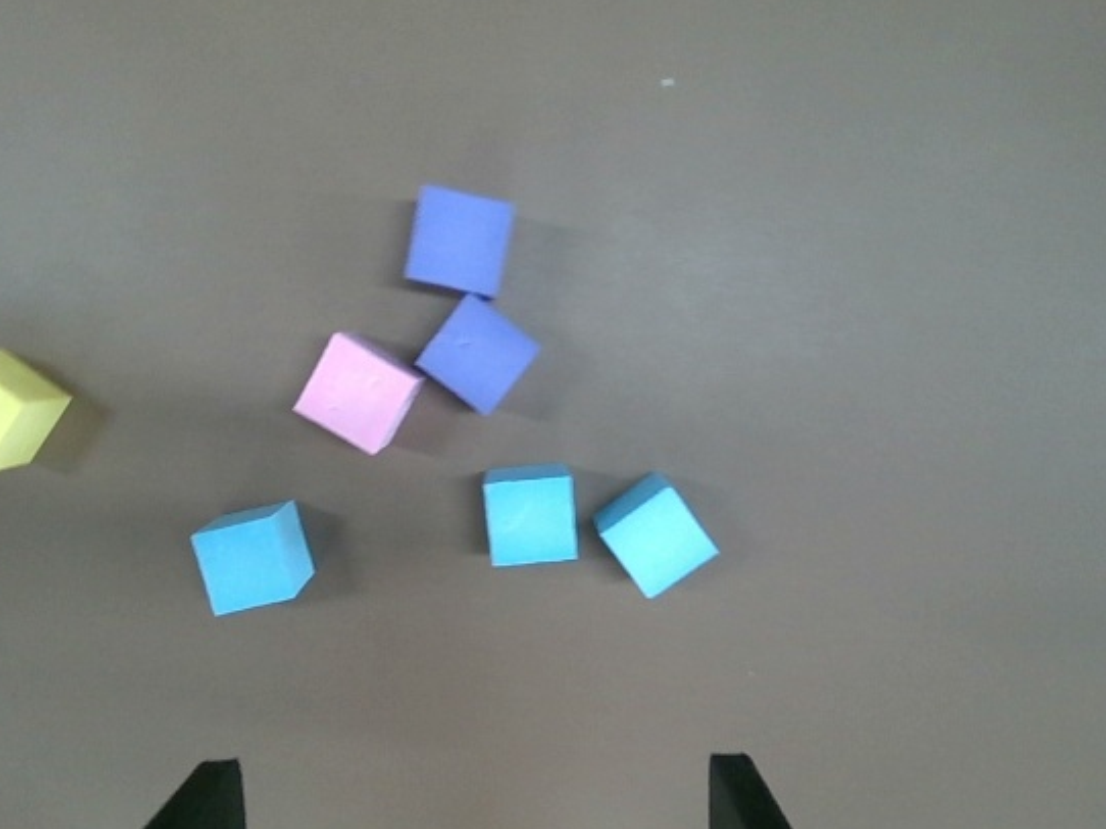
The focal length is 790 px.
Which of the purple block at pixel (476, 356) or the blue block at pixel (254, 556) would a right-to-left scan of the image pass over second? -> The blue block
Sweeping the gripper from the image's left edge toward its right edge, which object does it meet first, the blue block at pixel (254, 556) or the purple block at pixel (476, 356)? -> The blue block
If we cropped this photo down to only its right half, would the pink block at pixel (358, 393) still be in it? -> No
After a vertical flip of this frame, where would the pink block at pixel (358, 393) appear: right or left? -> Left
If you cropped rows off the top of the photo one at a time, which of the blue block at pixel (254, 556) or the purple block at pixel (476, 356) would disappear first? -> The purple block
